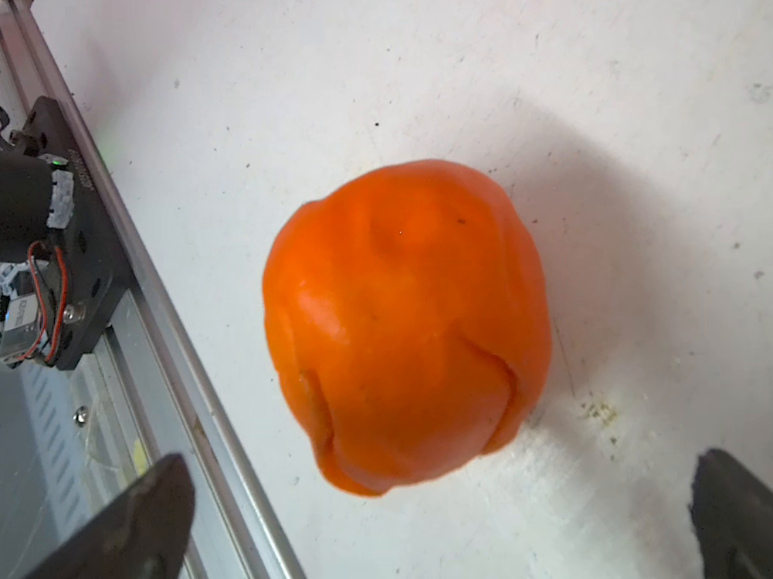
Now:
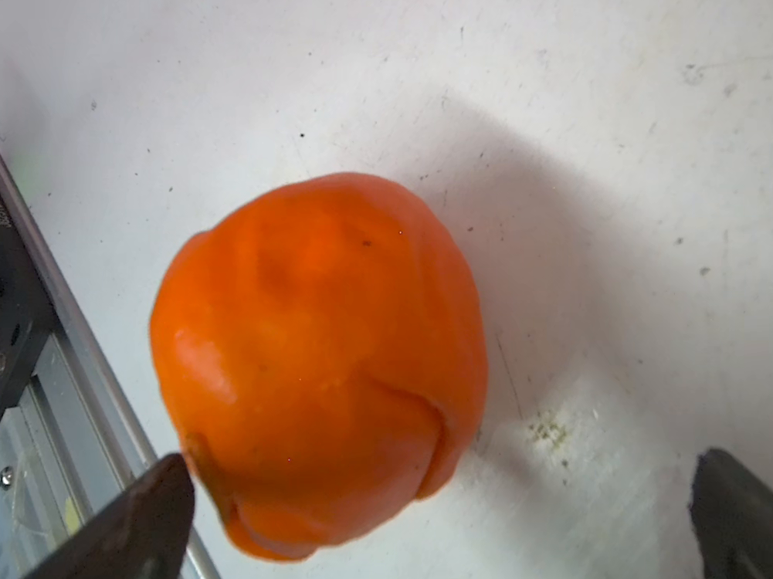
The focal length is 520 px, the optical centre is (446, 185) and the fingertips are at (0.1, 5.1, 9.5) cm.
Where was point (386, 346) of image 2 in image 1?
[476, 311]
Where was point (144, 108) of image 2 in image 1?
[225, 89]
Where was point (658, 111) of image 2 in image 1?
[723, 124]
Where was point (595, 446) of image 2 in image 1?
[643, 427]
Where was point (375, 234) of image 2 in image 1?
[467, 214]
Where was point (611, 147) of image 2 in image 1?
[676, 154]
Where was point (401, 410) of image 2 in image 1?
[484, 368]
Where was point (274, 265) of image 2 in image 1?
[383, 233]
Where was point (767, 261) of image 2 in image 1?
out of view
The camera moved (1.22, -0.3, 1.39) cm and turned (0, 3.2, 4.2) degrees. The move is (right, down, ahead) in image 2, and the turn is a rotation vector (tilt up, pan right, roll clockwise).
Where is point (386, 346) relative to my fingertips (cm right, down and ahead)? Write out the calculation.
Same point in image 1: (476, 311)
Lens distortion: small
With the camera's turn undone = (476, 311) rotated by (0, -3.2, -4.2) degrees = (456, 309)
Parallax in x = 456 − 386 = 70 px
Pixels from centre = 456 − 446 = 10 px
Depth = (focal length × move right − pixels from centre × move ahead) / parallax = (520 × 1.22 − 10 × 1.39) / 70 = (634.4 − 13.9) / 70 = 620.5 / 70 = 8.9 cm
Right of the camera = (x − centre x) × depth / focal length = (386 − 446) × 8.9 / 520 = -1.0 cm
Down from the camera = (y − centre y) × depth / focal length = (346 − 185) × 8.9 / 520 = 2.8 cm
Offset = (right, down, depth) − fingertips = (-1.0, 2.8, 8.9) − (0.1, 5.1, 9.5) = (-1.1, -2.3, -0.6) cm
Would the fingertips close on that exact spot? no
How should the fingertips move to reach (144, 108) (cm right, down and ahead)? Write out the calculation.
Same point in image 1: (225, 89)
Lens distortion: small
With the camera's turn undone = (225, 89) rotated by (0, -3.2, -4.2) degrees = (183, 104)
Parallax in x = 183 − 144 = 39 px
Pixels from centre = 183 − 446 = -263 px
Depth = (focal length × move right − pixels from centre × move ahead) / parallax = (520 × 1.22 − (-263) × 1.39) / 39 = (634.4 − (-365.57)) / 39 = 999.97 / 39 = 25.6 cm
Right of the camera ≈ -14.8 cm
Down from the camera ≈ -3.5 cm
Offset = (right, down, depth) − fingertips = (-14.8, -3.5, 25.6) − (0.1, 5.1, 9.5) = (-14.9, -8.6, 16.1) cm
Would the fingertips close on that exact spot? no
